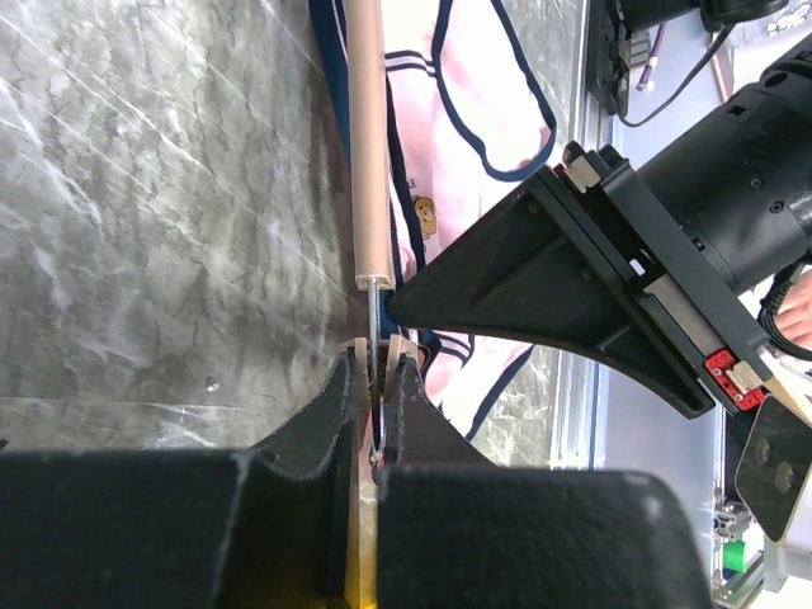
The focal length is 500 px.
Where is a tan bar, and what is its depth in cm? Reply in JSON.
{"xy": [364, 28], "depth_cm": 13.8}
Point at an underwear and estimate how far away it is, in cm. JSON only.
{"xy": [472, 121], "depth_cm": 29.2}
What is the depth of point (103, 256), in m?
0.16
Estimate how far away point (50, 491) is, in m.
0.03
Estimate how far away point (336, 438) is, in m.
0.09
